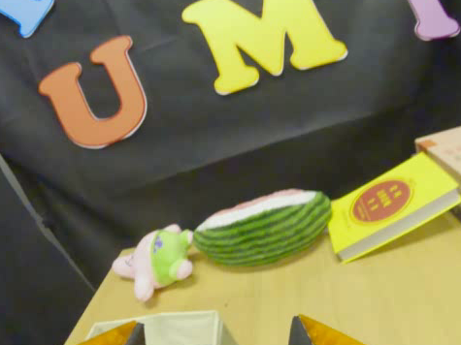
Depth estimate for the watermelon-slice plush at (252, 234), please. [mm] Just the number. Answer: 589
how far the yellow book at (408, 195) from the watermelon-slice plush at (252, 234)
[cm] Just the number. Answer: 32.0
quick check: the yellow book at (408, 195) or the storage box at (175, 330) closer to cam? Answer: storage box
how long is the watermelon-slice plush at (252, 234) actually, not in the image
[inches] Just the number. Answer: 11.3
